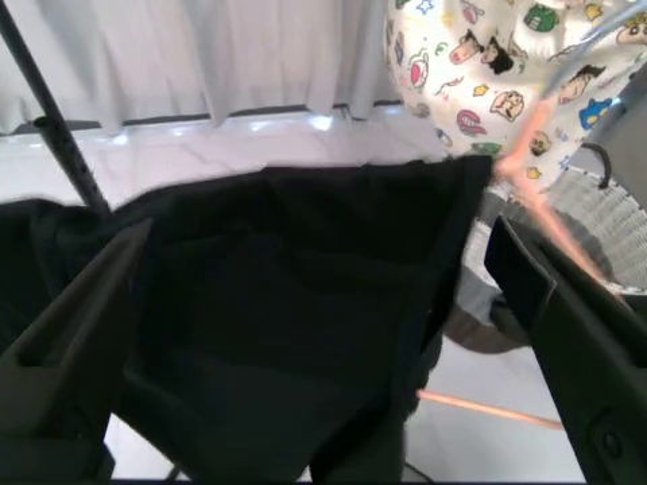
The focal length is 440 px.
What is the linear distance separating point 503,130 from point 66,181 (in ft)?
4.665

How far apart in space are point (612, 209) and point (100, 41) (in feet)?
5.091

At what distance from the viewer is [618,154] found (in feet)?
5.576

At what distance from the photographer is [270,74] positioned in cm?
163.6

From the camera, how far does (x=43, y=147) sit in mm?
1559

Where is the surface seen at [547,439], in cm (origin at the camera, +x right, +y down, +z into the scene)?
(57.5, 50.8, 116.7)

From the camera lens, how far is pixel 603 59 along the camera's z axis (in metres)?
0.575

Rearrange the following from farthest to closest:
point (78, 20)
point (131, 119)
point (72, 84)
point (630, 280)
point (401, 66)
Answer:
point (131, 119) > point (72, 84) > point (78, 20) > point (630, 280) > point (401, 66)

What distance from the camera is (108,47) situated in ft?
4.615

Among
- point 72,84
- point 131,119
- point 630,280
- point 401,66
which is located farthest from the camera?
point 131,119

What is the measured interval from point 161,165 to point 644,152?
5.595 ft

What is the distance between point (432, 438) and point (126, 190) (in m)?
1.235

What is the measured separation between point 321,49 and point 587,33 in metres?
1.106

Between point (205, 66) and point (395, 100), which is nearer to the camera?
point (205, 66)

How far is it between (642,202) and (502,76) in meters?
1.251

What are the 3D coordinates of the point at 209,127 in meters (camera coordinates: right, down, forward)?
(-0.441, -0.447, 1.678)

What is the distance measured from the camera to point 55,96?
1531 mm

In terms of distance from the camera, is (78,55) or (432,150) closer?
(78,55)

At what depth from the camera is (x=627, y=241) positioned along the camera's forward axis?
106.2 centimetres

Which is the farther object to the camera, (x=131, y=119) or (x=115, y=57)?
(x=131, y=119)

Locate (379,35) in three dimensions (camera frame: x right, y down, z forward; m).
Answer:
(0.180, -0.669, 1.437)

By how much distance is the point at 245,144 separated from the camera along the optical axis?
5.415ft

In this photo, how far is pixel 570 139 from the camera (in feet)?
2.216
